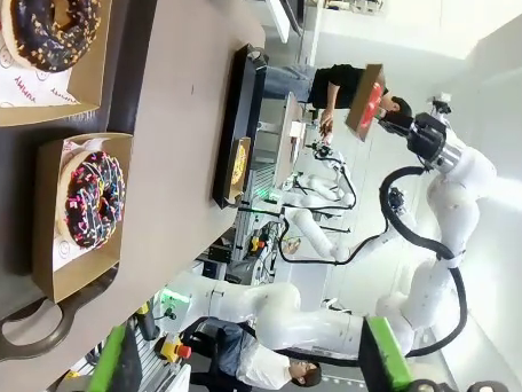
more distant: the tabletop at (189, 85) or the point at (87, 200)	the tabletop at (189, 85)
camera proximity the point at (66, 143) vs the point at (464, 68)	the point at (66, 143)
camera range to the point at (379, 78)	28 inches
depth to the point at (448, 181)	34 inches
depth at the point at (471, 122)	152 inches
